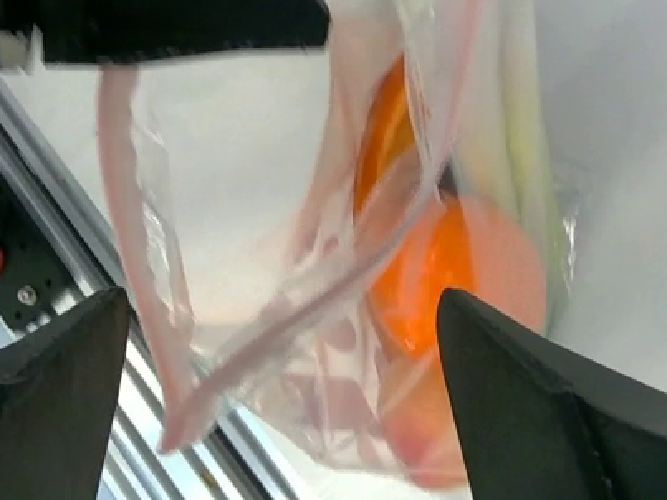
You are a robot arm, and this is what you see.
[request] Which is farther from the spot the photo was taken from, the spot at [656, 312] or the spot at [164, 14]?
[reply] The spot at [656, 312] is further.
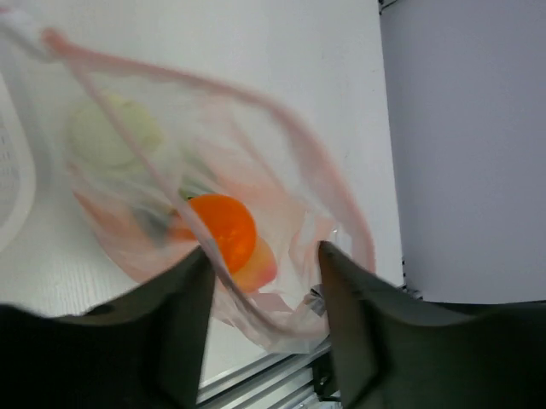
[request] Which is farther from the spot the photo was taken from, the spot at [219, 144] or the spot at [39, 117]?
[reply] The spot at [219, 144] is further.
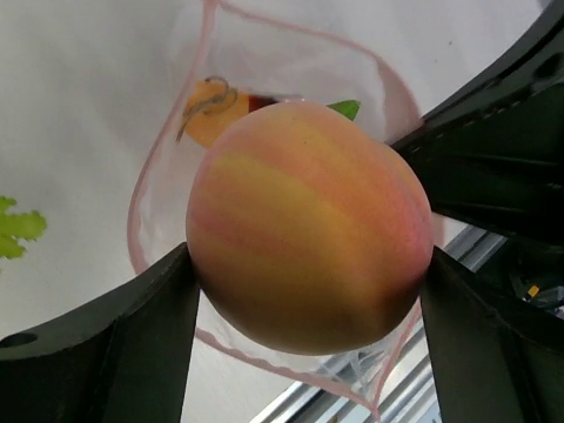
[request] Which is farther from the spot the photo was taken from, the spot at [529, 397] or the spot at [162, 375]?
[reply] The spot at [162, 375] is further.
